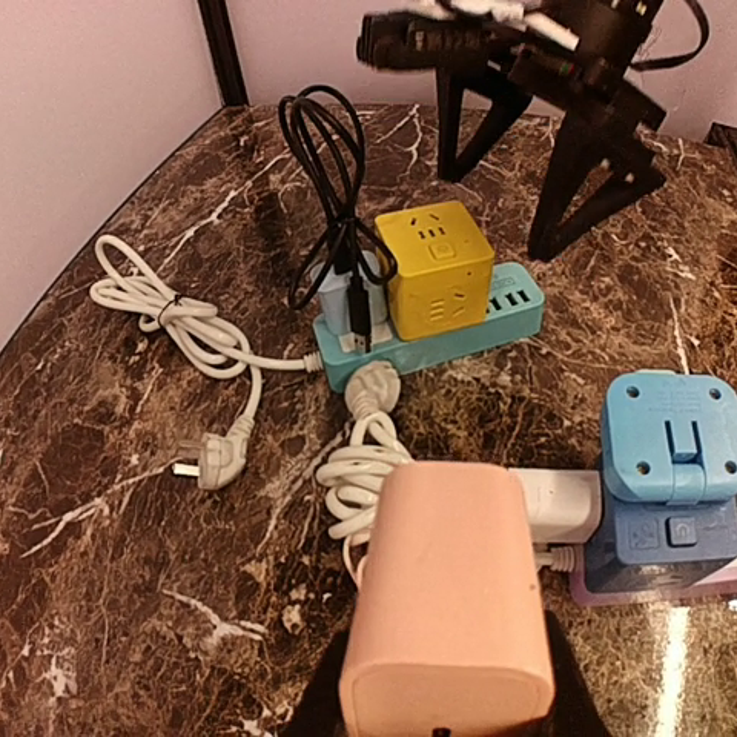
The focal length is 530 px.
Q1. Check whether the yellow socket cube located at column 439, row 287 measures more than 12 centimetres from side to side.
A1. no

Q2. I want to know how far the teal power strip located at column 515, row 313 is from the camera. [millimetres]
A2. 351 millimetres

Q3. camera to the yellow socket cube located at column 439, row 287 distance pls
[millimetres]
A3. 304 millimetres

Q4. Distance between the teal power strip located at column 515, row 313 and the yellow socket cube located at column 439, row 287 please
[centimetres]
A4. 7 centimetres

